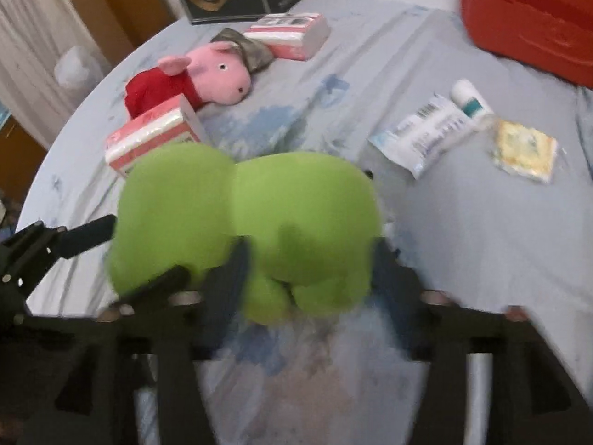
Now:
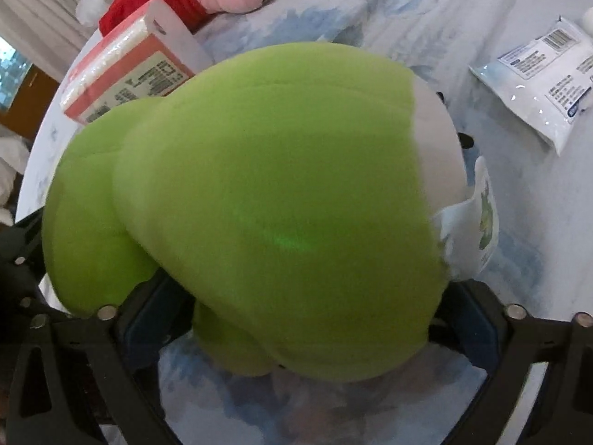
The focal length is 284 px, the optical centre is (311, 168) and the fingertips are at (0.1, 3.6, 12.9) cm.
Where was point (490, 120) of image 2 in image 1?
[379, 166]
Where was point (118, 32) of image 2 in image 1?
[156, 115]
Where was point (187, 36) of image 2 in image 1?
[197, 120]
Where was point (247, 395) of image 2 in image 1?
[251, 342]
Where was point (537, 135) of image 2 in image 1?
[406, 170]
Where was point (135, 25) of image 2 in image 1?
[172, 113]
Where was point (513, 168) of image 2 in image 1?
[392, 189]
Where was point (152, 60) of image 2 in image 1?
[181, 136]
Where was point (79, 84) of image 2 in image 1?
[123, 146]
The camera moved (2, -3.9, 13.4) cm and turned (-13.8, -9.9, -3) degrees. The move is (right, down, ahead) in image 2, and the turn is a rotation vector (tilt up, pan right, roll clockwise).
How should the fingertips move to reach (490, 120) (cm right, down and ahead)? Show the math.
Same point in image 1: (379, 166)
Lens distortion: too large to triangulate
Depth by eye ~ 13.7 cm
Right of the camera ~ 10.2 cm
Down from the camera ~ -2.7 cm
From the fingertips = (right, down, depth) - fingertips = (10.2, -2.7, 13.7) - (0.1, 3.6, 12.9) = (10.1, -6.3, 0.8) cm
Would closing now pinch that exact spot? no
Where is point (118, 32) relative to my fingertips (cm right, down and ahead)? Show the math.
Same point in image 1: (156, 115)
Lens distortion: too large to triangulate
Depth by eye ~ 15.8 cm
Right of the camera ~ -14.5 cm
Down from the camera ~ -10.2 cm
From the fingertips = (right, down, depth) - fingertips = (-14.5, -10.2, 15.8) - (0.1, 3.6, 12.9) = (-14.6, -13.8, 2.9) cm
Would closing now pinch that exact spot? no
